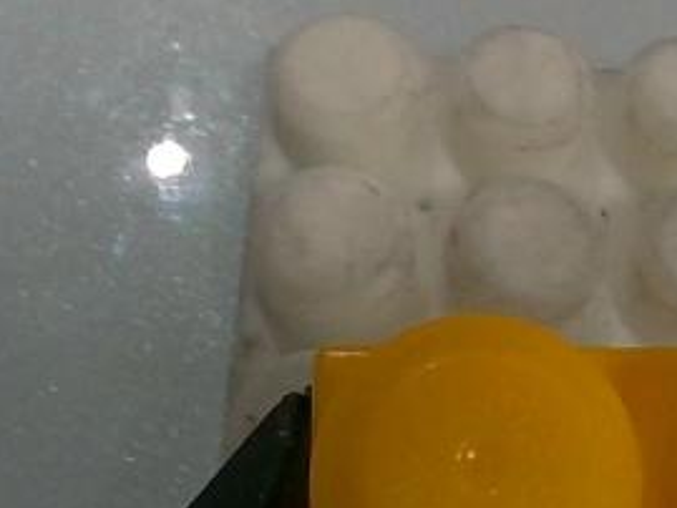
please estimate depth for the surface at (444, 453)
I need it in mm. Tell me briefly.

The surface at (444, 453) sits 78 millimeters from the camera.

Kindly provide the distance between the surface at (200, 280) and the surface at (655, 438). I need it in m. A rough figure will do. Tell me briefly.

distance from the surface at (200, 280) to the surface at (655, 438) is roughly 0.11 meters

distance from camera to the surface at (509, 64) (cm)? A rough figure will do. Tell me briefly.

Along the camera's viewing axis, the surface at (509, 64) is 17 centimeters out.

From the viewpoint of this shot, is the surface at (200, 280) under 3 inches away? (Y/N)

N

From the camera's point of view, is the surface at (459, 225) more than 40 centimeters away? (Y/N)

N

